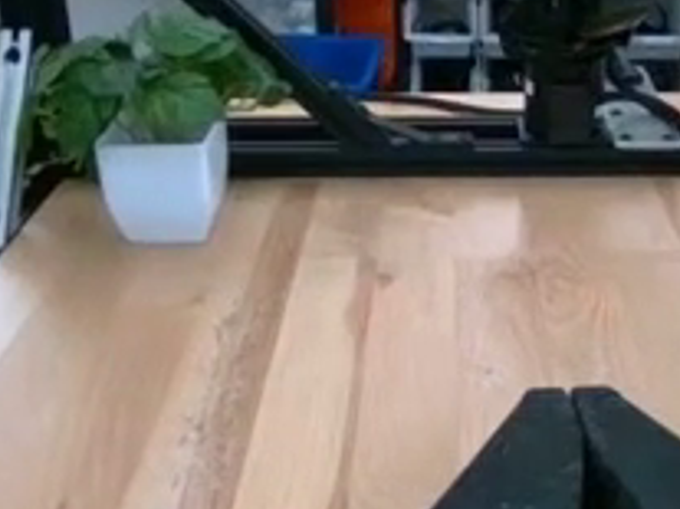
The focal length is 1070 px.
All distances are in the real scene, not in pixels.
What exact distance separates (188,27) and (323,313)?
0.195 meters

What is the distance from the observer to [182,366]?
1.814ft

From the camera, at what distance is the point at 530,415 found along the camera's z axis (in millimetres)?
97

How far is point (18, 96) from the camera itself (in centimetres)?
69.9

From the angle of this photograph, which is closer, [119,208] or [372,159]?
[119,208]

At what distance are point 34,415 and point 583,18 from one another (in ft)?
1.352

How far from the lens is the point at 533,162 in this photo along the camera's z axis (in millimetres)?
744

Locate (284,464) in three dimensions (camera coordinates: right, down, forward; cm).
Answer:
(-2.3, 9.3, 47.5)

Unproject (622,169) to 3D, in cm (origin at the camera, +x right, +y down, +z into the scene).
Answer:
(20.2, -6.1, 74.2)

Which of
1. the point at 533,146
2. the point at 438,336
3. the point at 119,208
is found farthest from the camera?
the point at 533,146

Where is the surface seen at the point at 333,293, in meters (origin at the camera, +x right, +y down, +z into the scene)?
(-0.002, 0.023, 0.612)

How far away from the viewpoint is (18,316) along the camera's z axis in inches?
23.94

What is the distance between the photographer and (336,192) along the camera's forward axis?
2.438 ft

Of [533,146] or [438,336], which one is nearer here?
[438,336]

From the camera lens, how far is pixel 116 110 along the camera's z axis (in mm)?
627

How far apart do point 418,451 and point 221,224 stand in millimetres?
274

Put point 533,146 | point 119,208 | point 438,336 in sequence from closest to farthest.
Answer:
point 438,336, point 119,208, point 533,146

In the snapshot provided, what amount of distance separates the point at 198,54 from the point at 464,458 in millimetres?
302

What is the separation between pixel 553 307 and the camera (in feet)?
1.914

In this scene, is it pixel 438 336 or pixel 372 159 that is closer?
pixel 438 336

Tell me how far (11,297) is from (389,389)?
0.238 m

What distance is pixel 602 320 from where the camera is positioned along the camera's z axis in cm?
57.0

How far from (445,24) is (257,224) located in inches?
75.81
